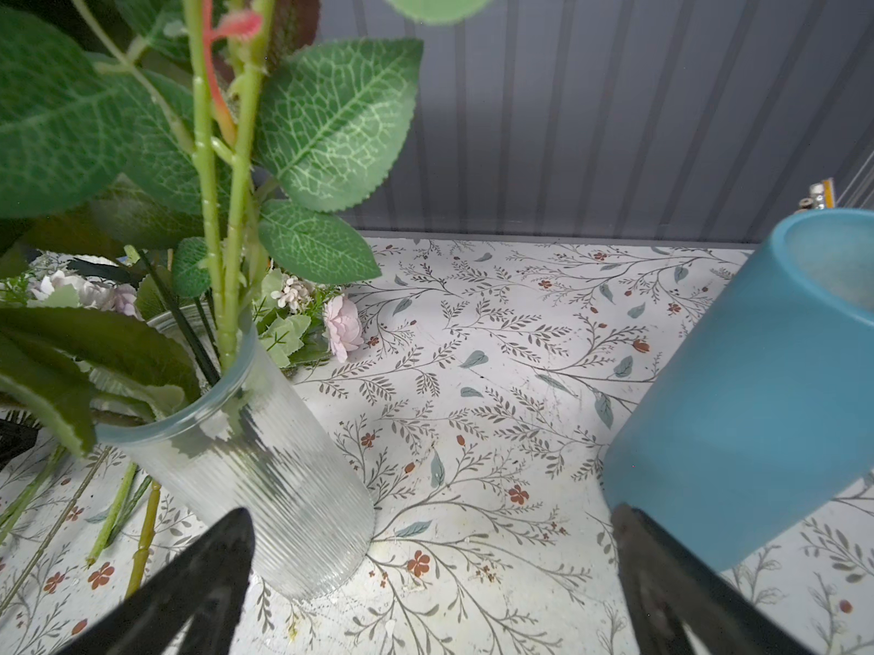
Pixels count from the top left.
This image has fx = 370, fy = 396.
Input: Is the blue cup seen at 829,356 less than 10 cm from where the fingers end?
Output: No.
